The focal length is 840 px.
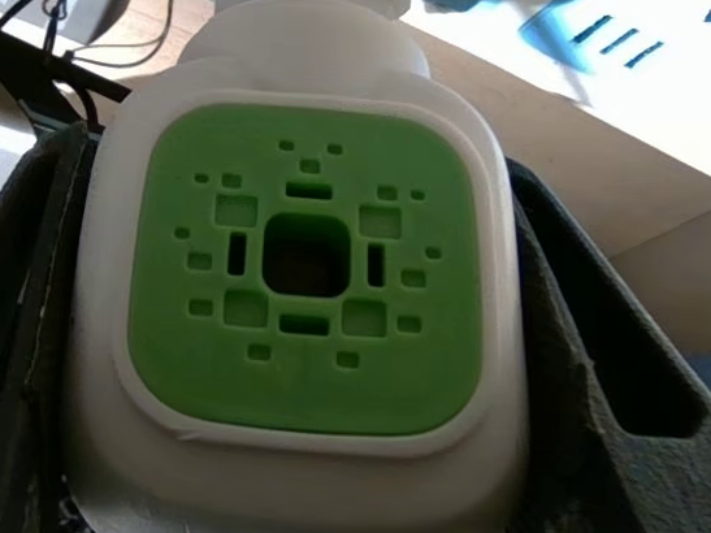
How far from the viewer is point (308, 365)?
0.283 feet

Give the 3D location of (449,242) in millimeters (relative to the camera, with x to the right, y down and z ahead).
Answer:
(9, -3, 93)

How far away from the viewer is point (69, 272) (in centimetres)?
9.4

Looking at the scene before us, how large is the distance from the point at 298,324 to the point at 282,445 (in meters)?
0.012

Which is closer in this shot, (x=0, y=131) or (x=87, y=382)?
(x=87, y=382)

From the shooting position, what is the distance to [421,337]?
90 millimetres

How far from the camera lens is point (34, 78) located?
0.343 meters

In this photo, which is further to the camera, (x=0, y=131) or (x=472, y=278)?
(x=0, y=131)

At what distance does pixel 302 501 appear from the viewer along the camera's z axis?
85 mm

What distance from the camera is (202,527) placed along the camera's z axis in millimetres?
84

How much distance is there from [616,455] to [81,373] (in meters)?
0.052

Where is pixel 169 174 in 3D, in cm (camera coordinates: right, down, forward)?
(-2.0, -1.0, 9.0)

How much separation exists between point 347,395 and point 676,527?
3.0 centimetres

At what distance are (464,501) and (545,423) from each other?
0.042 feet

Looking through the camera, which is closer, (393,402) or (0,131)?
(393,402)

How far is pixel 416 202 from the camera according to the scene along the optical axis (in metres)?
0.094

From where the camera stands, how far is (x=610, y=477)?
0.269 ft

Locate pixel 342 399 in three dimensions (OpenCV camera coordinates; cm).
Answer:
(-0.2, 1.3, 8.6)

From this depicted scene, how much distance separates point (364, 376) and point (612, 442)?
2.3 centimetres

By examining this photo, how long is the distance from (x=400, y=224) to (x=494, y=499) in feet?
0.096

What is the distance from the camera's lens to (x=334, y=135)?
0.094 m
